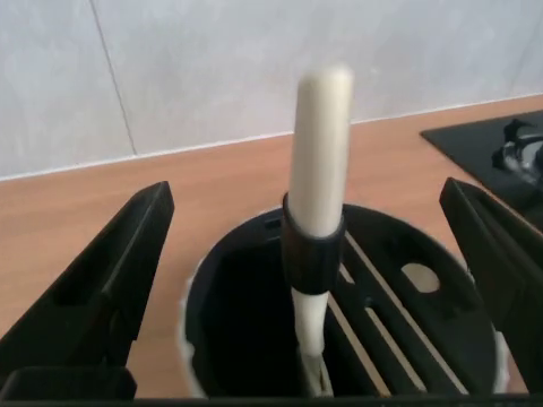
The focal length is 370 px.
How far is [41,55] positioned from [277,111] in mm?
360

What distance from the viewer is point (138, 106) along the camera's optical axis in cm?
59.3

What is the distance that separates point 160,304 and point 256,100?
388mm

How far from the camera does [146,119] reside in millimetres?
610

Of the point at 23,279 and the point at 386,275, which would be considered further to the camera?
the point at 23,279

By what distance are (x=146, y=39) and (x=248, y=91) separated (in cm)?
17.3

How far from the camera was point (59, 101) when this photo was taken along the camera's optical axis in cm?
55.3

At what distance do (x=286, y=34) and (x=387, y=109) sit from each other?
0.257m

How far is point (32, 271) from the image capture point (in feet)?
1.425

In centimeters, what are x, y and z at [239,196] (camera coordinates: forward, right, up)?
(56.2, -4.9, 1.1)

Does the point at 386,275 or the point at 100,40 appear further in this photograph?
the point at 100,40

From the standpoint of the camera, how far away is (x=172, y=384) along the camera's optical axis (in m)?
0.334

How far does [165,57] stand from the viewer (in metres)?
0.551

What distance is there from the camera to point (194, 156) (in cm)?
64.5

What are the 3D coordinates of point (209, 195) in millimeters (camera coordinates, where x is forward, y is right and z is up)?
(561, -93, 12)

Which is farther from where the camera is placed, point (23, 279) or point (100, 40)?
point (100, 40)

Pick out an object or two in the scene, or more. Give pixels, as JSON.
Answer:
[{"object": "handle", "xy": [319, 147]}]

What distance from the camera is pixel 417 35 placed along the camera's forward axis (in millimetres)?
639
